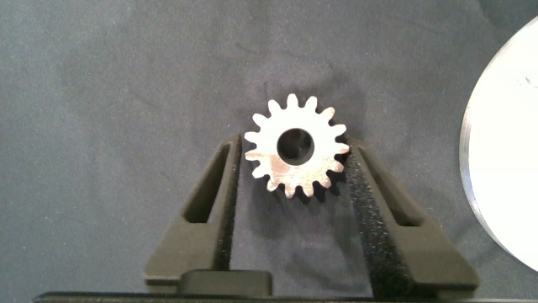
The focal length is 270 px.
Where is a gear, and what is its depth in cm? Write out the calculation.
Pixel: (296, 118)
Opposite edges: (256, 146), (347, 146)
Span in the image = 347 - 256 = 91 px
Physical span: about 3.8 cm
Depth = focal length * physical span / span in the image = 270 * 3.8 / 91 = 11.3 cm
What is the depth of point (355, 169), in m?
0.107
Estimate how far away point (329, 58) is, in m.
0.128
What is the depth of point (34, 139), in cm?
14.2
